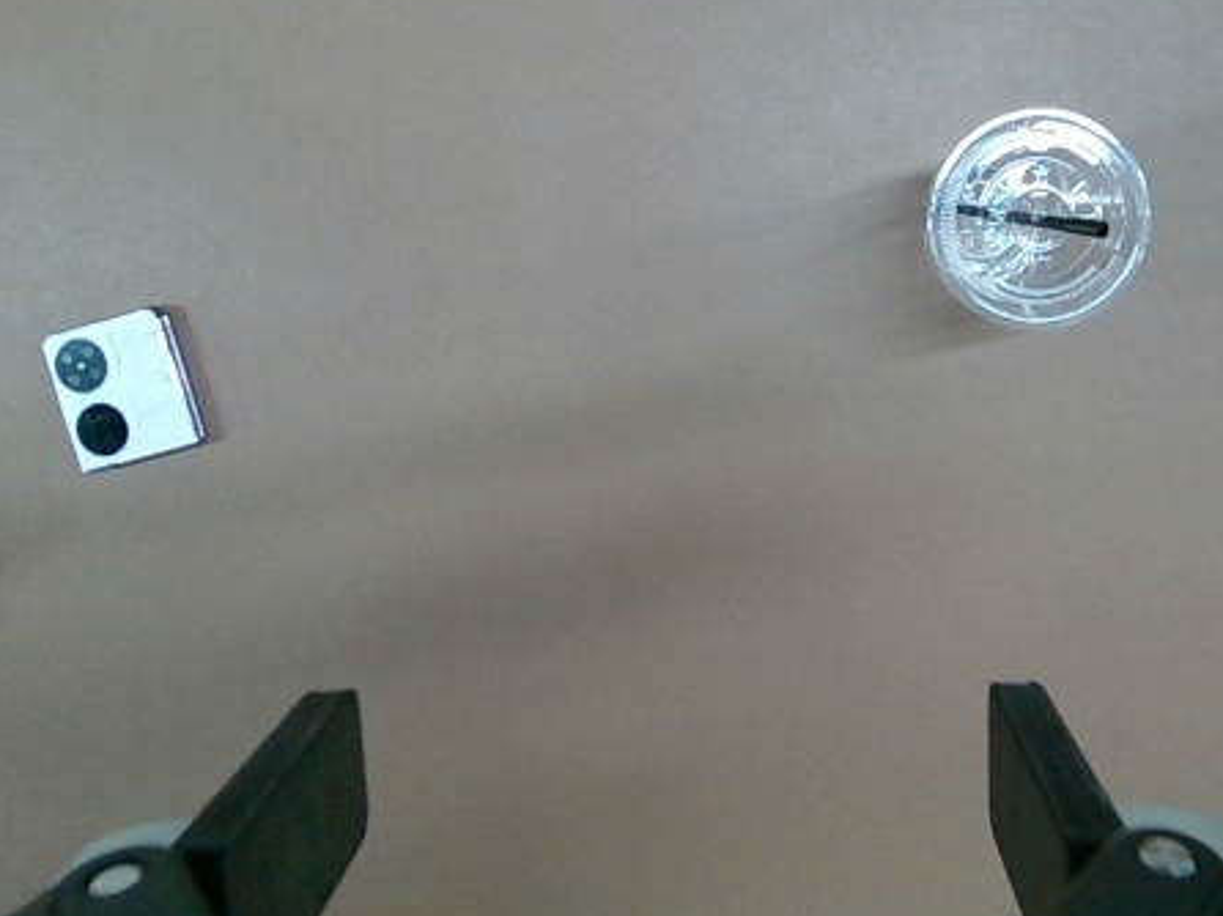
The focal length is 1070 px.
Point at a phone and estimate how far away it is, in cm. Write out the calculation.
Pixel: (122, 379)
Edges: (103, 321), (144, 458)
Size in pixels = √((144 − 103)² + (458 − 321)²) = 143 px
Actual size ≈ 8.6 cm
Distance = focal length × actual size / size in pixels = 1070 × 8.6 / 143 = 64.3 cm
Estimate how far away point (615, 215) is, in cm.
61.7
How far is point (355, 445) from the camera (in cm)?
63.8
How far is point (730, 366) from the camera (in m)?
0.622
